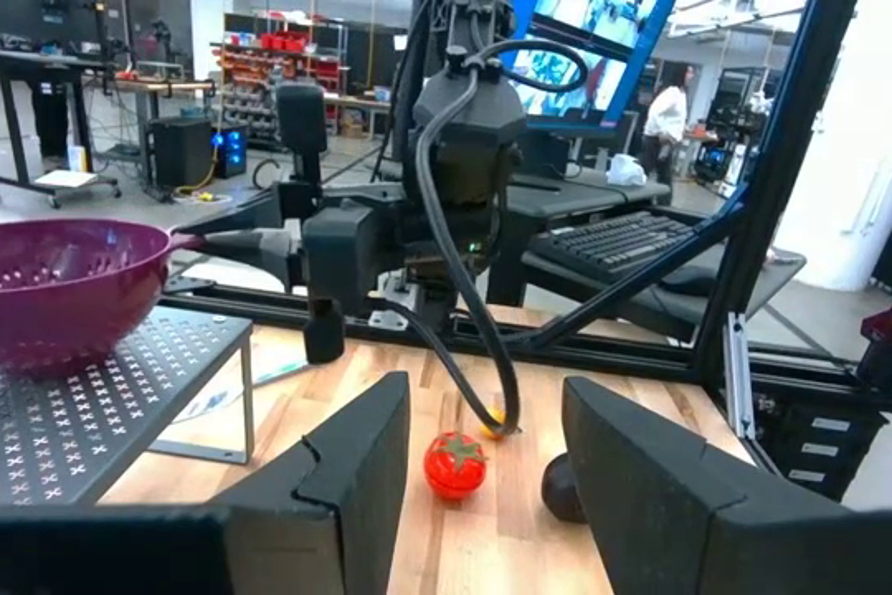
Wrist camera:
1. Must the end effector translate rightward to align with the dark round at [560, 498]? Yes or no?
Yes
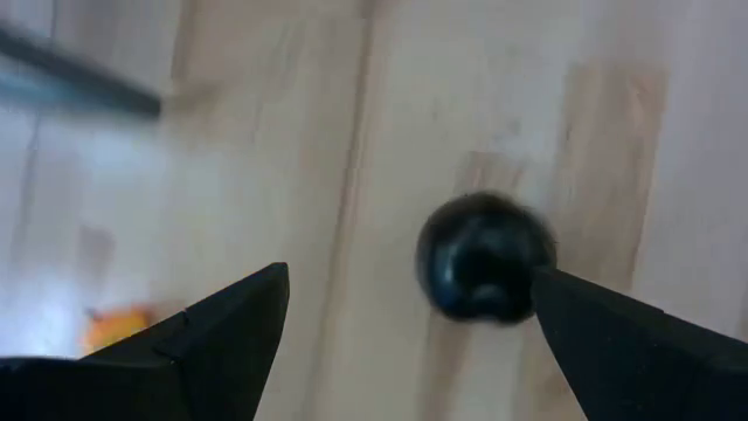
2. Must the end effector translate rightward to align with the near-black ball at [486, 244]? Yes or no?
Yes
